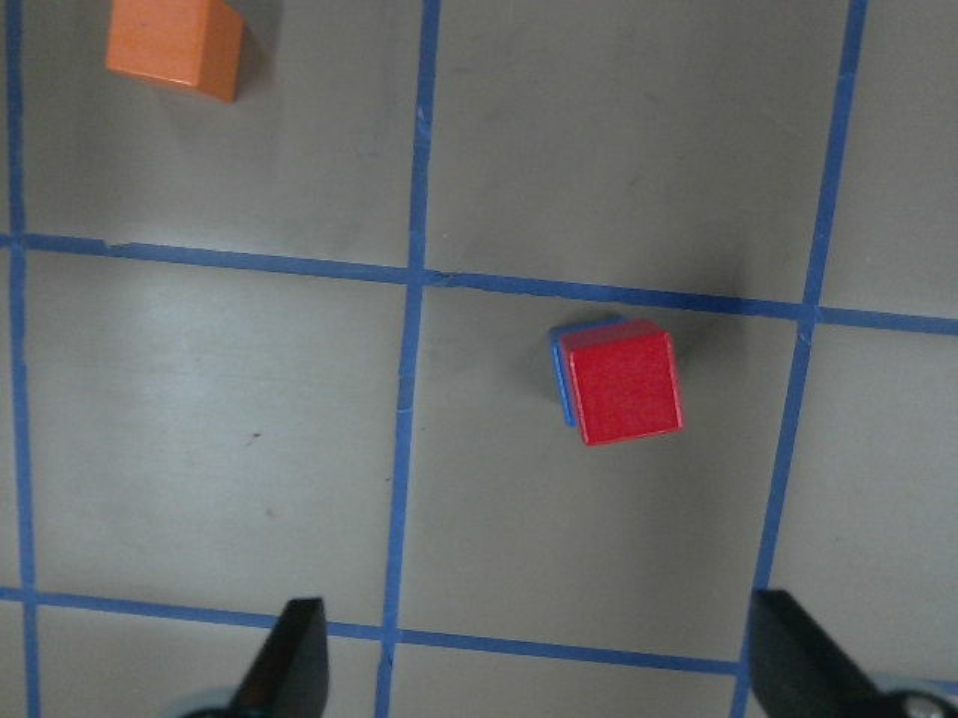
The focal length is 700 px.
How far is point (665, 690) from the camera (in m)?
0.467
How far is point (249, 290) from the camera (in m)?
0.426
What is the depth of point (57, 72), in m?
0.406
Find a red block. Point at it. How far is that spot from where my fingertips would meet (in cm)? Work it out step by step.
Where the fingertips would meet: at (533, 609), depth ~ 16.0 cm
Red block: at (620, 365), depth ~ 33.0 cm
Ahead = object depth - fingertip depth = 33.0 - 16.0 = 17.0 cm
Right of the fingertips ~ 5.4 cm
Down from the fingertips ~ -5.4 cm
Straight-line distance = sqrt(ahead**2 + right**2 + down**2) = sqrt(17.0**2 + 5.4**2 + (-5.4)**2) = 18.6 cm
